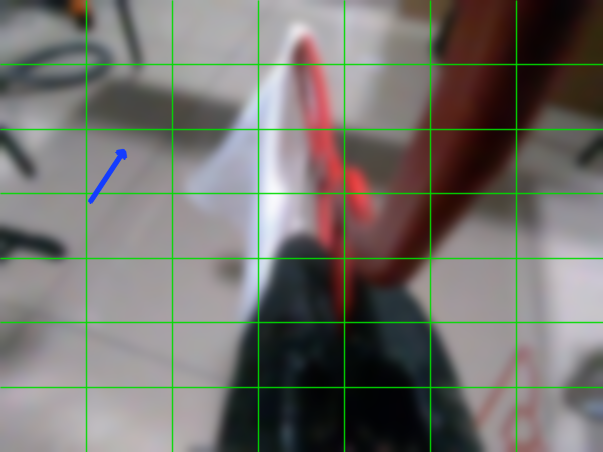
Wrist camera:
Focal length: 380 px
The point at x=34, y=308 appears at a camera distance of 83 centimeters.
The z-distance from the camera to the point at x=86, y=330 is 82 centimeters.
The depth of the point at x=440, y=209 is 8 centimeters.
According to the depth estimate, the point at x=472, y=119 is 7 centimeters from the camera.
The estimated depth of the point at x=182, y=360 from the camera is 80 centimeters.
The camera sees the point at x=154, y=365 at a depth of 79 centimeters.
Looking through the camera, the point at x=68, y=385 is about 76 centimeters away.
